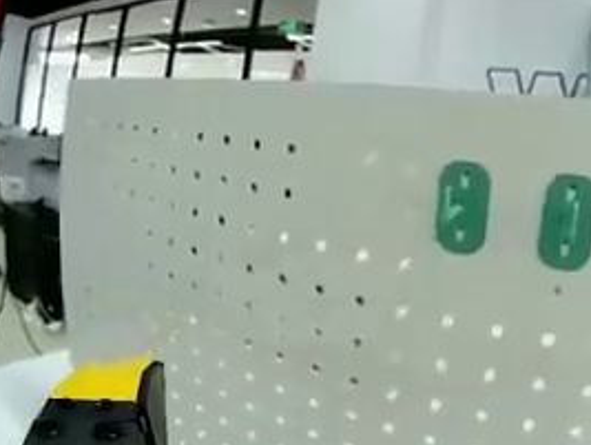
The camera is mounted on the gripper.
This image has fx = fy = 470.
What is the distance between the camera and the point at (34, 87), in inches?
~213.5 in
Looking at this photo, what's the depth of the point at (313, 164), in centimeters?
~26.0 cm
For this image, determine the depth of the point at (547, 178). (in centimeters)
~18.9 cm
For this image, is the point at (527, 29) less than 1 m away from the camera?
No
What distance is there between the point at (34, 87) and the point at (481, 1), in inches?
~220.1 in
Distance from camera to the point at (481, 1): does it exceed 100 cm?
Yes
